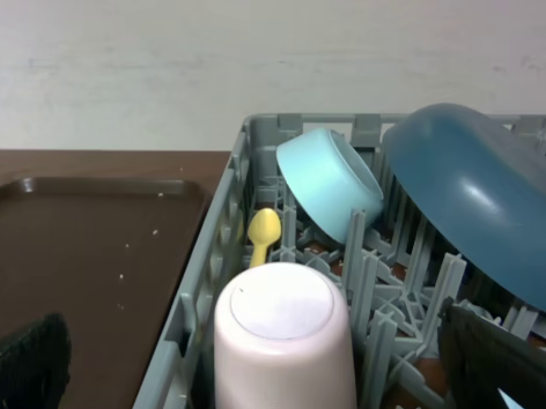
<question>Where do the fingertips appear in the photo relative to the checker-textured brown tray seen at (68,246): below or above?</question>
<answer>below</answer>
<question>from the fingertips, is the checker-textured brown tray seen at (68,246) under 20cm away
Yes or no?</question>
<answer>no</answer>
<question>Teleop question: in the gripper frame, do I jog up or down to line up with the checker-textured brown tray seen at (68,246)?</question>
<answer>down</answer>
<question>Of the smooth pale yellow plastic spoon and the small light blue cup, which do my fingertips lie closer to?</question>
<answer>small light blue cup</answer>
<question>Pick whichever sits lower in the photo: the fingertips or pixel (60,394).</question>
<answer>pixel (60,394)</answer>
